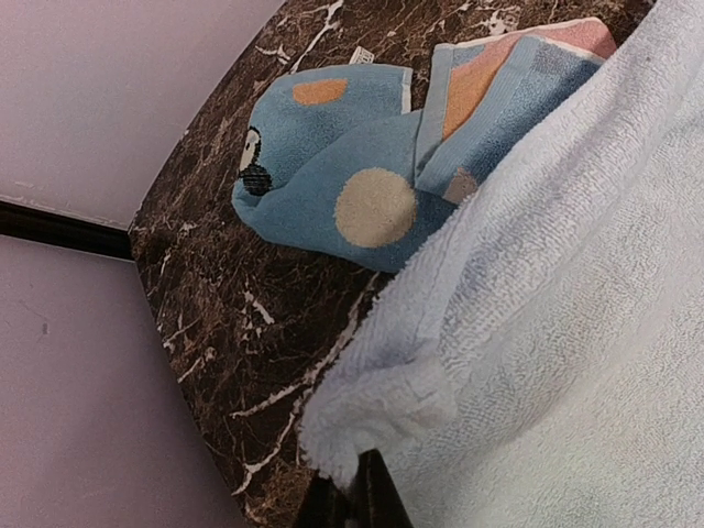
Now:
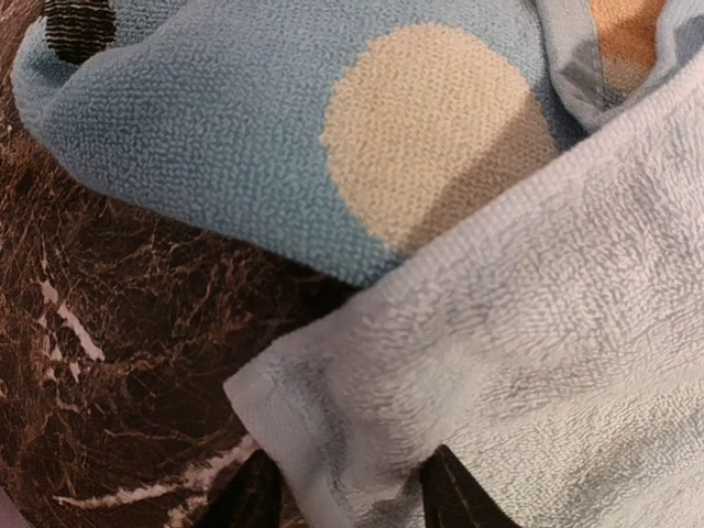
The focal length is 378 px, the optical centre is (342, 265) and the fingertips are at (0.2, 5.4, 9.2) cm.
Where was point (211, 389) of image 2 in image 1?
[319, 326]
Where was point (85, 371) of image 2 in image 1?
[263, 330]
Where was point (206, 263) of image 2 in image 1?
[318, 272]
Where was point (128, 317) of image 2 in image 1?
[286, 300]
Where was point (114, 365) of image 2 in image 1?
[278, 324]
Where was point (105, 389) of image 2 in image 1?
[272, 337]
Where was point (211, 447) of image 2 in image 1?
[317, 357]
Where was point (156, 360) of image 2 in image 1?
[297, 317]
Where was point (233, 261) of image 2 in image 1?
[328, 269]
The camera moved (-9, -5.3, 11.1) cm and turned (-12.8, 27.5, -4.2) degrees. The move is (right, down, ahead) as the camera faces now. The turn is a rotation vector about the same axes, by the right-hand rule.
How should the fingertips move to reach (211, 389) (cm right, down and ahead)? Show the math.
In image 1: (319, 326)
Lens distortion: significant, but it mostly cancels in the depth
With the camera's turn undone = (319, 326) rotated by (12.8, -27.5, 4.2) degrees = (114, 233)
Parallax in y = 233 - 389 = -156 px
Pixels from centre = 233 - 265 = -32 px
Depth = (focal length × move down - pixels from centre × move ahead) / parallax = (378 × (-5.3) - (-32) × 11.1) / (-156) = (-2003.4 - (-355.2)) / (-156) = -1648.2 / (-156) = 10.6 cm
Right of the camera ≈ -3.9 cm
Down from the camera ≈ 3.8 cm
Offset = (right, down, depth) - fingertips = (-3.9, 3.8, 10.6) - (0.2, 5.4, 9.2) = (-4.1, -1.6, 1.4) cm
Would the fingertips close on that exact spot? no
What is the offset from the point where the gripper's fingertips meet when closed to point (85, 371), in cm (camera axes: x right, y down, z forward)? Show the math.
In image 1: (263, 330)
Lens distortion: too large to triangulate
Estimated depth ≈ 10.6 cm
Right of the camera ≈ -8.9 cm
Down from the camera ≈ 3.7 cm
Offset = (right, down, depth) - fingertips = (-8.9, 3.7, 10.6) - (0.2, 5.4, 9.2) = (-9.1, -1.7, 1.4) cm
Would the fingertips close on that exact spot? no
